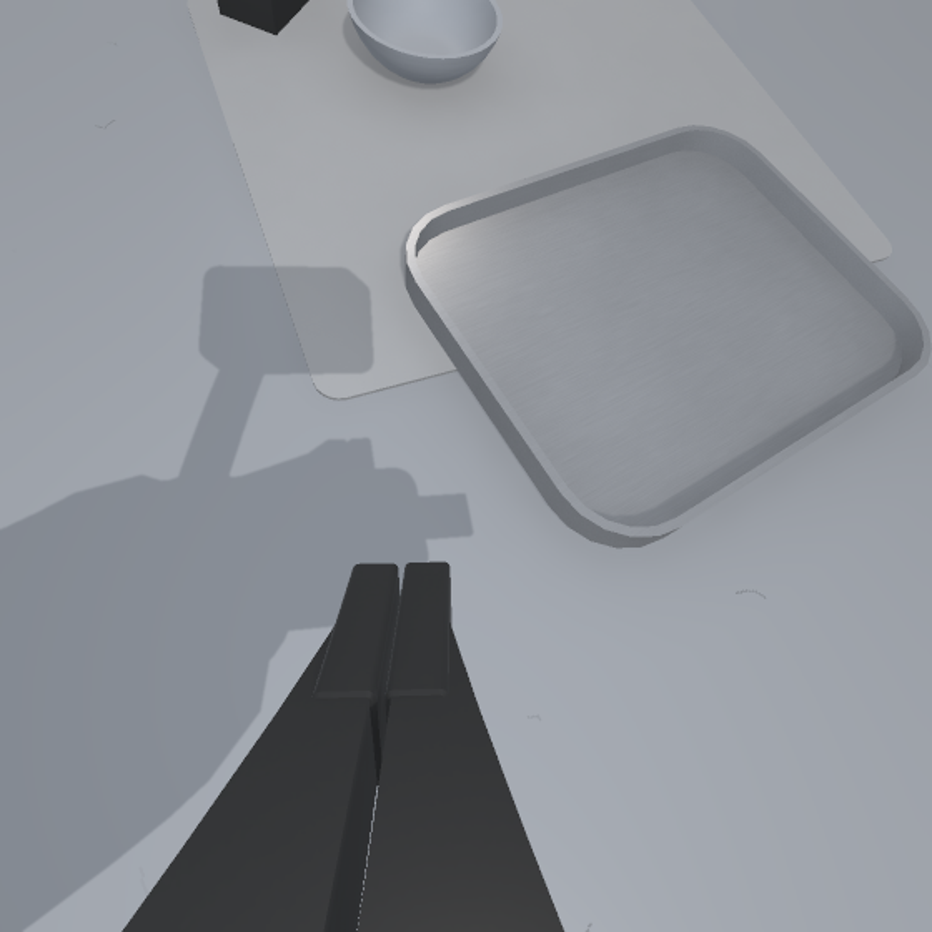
Prompt: In this image, how far are the gripper's fingertips from the tray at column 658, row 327? Answer in centimetres. Format: JSON
Response: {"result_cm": 20.5}

Prompt: Euclidean distance, fingertips → the bowl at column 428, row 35? Answer in centimetres. Format: JSON
Response: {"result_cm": 34.5}

Prompt: Compute the distance along the gripper's forward axis from the finger tips to the point at column 117, row 498. Answer in centimetres. Format: JSON
Response: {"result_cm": 9.8}

Prompt: Estimate the gripper-frame move that brings the fingertips to the point at column 282, row 104. Answer in centimetres. Format: JSON Use signs: + is right and up and forward.
Response: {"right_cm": -7.7, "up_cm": 12.7, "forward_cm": 25.0}

Prompt: From where the fingers are now, what move reaches the point at column 759, row 728? Give all three directions. Answer in centimetres. Format: JSON Positive means right and up and forward.
Response: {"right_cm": 11.5, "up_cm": -9.8, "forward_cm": 6.4}

Prompt: Horizontal alignment with the point at column 117, row 498 requires moving which way, left or right? Format: JSON
Response: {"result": "left"}

